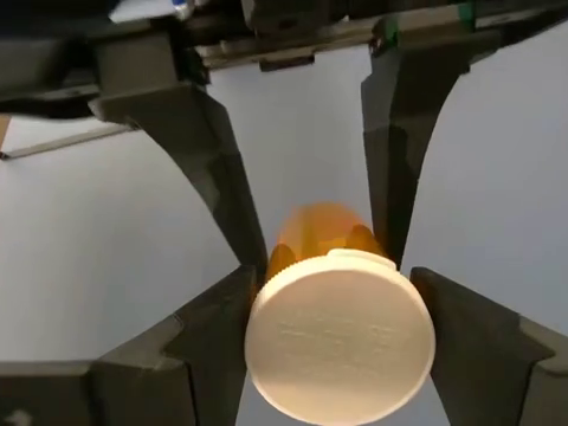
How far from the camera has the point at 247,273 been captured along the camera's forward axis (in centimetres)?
9.9

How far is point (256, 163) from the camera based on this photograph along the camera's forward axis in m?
0.350

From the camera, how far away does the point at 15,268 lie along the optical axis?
1.271ft

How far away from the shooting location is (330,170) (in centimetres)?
32.4

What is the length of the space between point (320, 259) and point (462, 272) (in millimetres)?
209

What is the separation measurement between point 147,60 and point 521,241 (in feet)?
0.846

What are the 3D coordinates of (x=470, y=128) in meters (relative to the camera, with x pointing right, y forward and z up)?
(0.149, 0.301, 0.068)

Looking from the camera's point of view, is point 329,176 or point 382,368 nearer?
point 382,368

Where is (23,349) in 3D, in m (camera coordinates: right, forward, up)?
(-0.231, 0.344, -0.121)

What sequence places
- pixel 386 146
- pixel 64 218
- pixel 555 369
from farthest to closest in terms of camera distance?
pixel 64 218, pixel 386 146, pixel 555 369

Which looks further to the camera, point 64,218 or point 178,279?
point 64,218

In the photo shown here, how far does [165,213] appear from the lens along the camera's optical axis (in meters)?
0.358

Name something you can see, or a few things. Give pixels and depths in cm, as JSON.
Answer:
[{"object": "white cap", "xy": [340, 337], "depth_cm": 8.7}]

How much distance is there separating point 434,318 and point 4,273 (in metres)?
0.436

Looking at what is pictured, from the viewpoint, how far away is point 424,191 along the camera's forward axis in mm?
291

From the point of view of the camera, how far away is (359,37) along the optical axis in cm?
11.9

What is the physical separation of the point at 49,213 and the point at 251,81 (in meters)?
0.250

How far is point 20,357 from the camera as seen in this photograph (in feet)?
1.120
